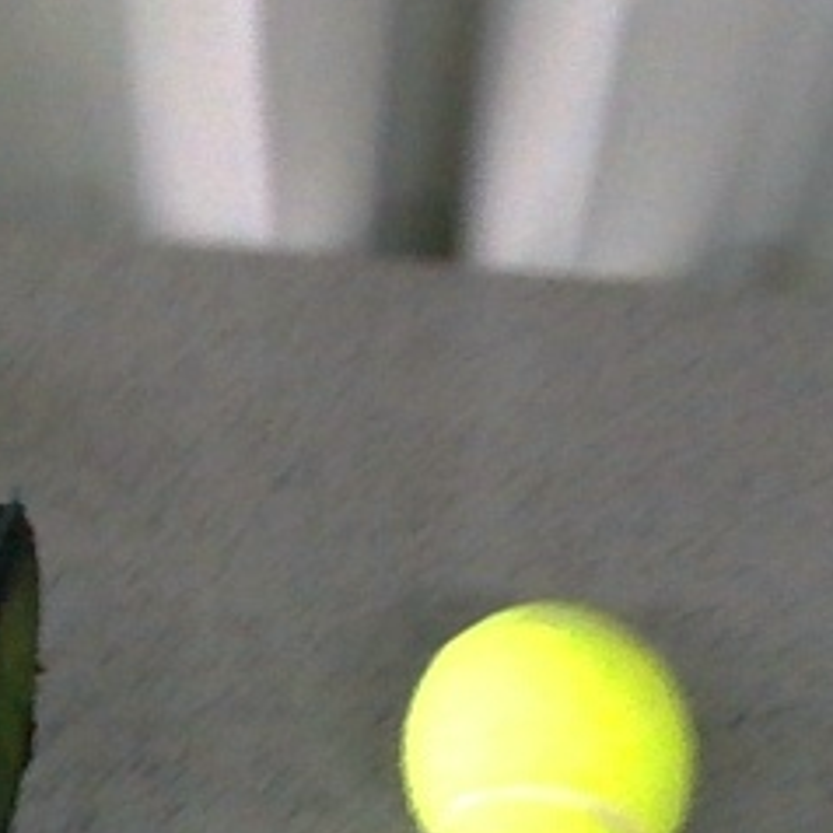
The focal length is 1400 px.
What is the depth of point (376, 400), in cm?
45.6
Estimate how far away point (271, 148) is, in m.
0.480
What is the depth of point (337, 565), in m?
0.407
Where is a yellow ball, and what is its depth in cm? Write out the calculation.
Position in the image: (554, 757)
Edges: (400, 756), (698, 756)
Size in pixels = 698 - 400 = 298 px
Actual size ~ 6.9 cm
Distance from the camera = focal length * actual size / size in pixels = 1400 * 6.9 / 298 = 32.4 cm
